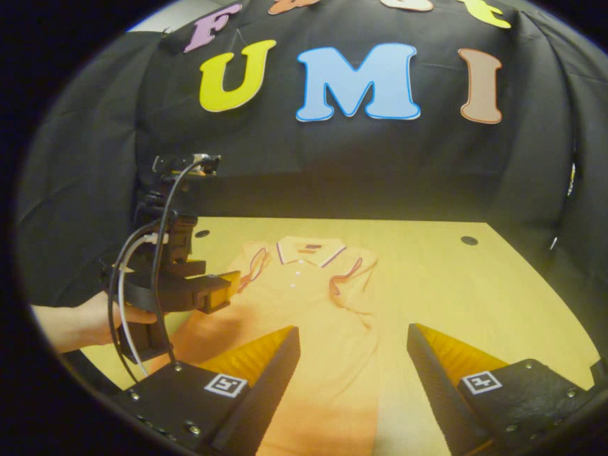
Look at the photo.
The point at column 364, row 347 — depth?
28.5 centimeters.
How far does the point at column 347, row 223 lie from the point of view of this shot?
71.1 centimeters.
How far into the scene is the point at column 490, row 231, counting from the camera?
54.6 centimeters.
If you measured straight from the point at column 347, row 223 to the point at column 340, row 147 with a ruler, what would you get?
27.3 centimeters.
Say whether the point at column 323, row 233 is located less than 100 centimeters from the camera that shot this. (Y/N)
Y.
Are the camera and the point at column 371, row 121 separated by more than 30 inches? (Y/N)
N.
